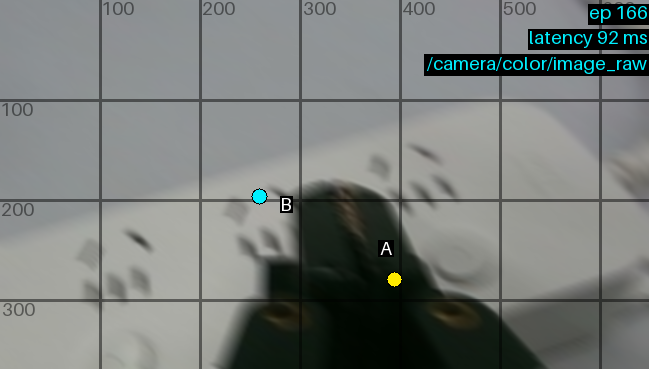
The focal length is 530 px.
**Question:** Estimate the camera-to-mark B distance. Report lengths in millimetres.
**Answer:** 149 millimetres

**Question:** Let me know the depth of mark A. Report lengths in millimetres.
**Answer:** 75 millimetres

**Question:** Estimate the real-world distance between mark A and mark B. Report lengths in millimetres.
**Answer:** 79 millimetres

